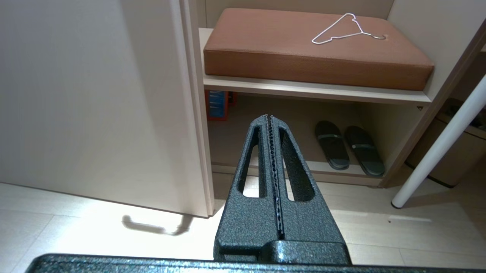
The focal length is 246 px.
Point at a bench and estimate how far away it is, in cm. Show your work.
Position in the image: (315, 53)
Edges: (208, 39), (426, 56)
Size in pixels = √((426 − 208)² + (56 − 39)²) = 219 px
Real size ≈ 65.6 cm
Distance = focal length × real size ÷ size in pixels = 246 × 65.6 ÷ 219 = 73.7 cm
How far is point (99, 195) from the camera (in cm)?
90.6
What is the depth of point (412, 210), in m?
0.92
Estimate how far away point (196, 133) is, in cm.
62.0
